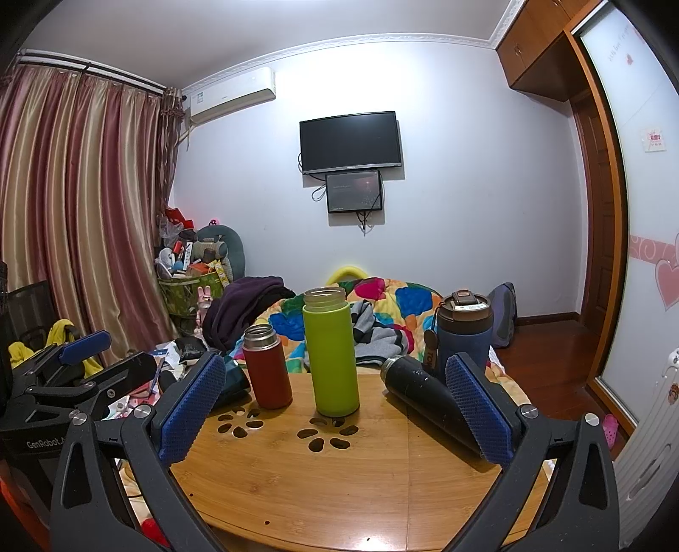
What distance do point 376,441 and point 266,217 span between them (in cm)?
202.3

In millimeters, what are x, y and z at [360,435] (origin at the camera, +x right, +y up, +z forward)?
(36, -201, 300)

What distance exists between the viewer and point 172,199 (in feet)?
7.173

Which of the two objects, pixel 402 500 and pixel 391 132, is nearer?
pixel 402 500

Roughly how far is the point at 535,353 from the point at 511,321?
321 millimetres

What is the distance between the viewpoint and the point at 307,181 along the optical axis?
194.7cm

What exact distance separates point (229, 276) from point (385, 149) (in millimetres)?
1546

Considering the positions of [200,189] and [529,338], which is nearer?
[529,338]

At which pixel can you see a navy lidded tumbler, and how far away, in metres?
(465, 331), 0.299 metres

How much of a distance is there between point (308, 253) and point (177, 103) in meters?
2.096

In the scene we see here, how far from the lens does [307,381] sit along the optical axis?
1.477 feet

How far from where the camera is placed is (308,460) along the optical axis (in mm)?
263

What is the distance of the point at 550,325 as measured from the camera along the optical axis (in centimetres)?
177.1

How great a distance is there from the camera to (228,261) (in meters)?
2.016

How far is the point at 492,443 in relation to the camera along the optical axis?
0.066 metres

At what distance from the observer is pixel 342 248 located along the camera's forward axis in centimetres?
202.2

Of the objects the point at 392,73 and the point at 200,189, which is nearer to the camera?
the point at 392,73

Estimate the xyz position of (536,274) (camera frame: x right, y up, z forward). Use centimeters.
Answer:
(170.8, 6.7, 172.1)
